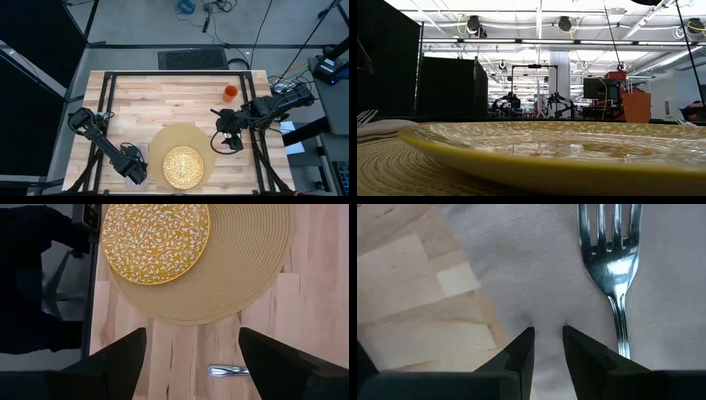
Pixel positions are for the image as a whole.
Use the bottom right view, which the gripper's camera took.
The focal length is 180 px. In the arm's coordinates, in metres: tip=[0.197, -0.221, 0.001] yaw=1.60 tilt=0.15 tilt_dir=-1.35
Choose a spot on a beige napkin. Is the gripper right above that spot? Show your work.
Beige napkin: pixel (520, 268)
Going straight down, the gripper lands at: (549, 328)
Gap right in the image ≈ -0.019 m
Gap up in the image ≈ 0.039 m
Image right, in the arm's axes = (cos(yaw), sin(yaw)) = (cos(1.60), sin(1.60)) = (-0.029, 1.000)
Image up, in the arm's axes = (-sin(yaw), cos(yaw)) = (-1.000, -0.029)
Move = gap right · image right + gap up · image up = -0.019 · (-0.029, 1.000) + 0.039 · (-1.000, -0.029) = (-0.038, -0.020) m
Goal = tip + move = (0.197, -0.221) + (-0.038, -0.020) = (0.159, -0.241) m
Distance to move = √((-0.038)² + (-0.020)²) = 0.043 m
Lined up (within 0.02 m)? 0.043 ≥ 0.02, so no
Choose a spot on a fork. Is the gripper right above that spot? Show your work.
Fork: pixel (610, 263)
Going straight down, the gripper lands at: (549, 328)
Gap right in the image ≈ 0.032 m
Gap up in the image ≈ 0.043 m
Image right, in the arm's axes = (cos(yaw), sin(yaw)) = (cos(1.60), sin(1.60)) = (-0.029, 1.000)
Image up, in the arm's axes = (-sin(yaw), cos(yaw)) = (-1.000, -0.029)
Move = gap right · image right + gap up · image up = 0.032 · (-0.029, 1.000) + 0.043 · (-1.000, -0.029) = (-0.044, 0.031) m
Goal = tip + move = (0.197, -0.221) + (-0.044, 0.031) = (0.153, -0.190) m
Distance to move = √((-0.044)² + 0.031²) = 0.054 m
Lined up (within 0.02 m)? 0.054 ≥ 0.02, so no
